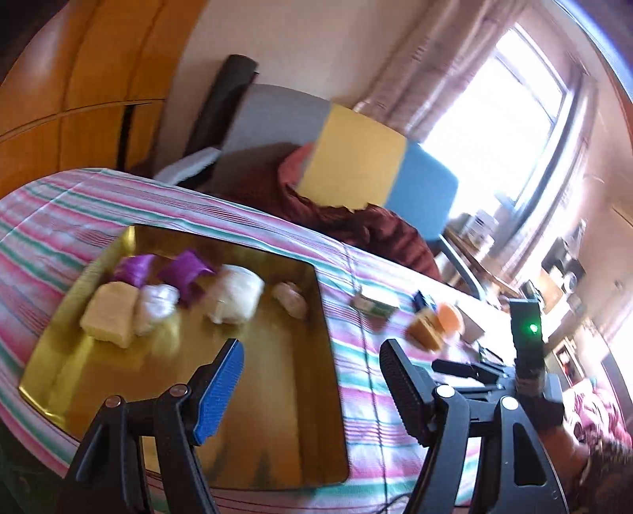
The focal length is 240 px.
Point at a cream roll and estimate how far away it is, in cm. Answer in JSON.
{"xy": [235, 299], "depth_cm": 24.2}
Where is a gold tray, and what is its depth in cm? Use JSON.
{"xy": [276, 376], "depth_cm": 24.2}
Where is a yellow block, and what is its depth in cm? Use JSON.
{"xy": [108, 316], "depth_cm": 17.0}
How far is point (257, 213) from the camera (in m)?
0.506
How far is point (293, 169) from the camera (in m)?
0.834
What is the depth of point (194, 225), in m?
0.392
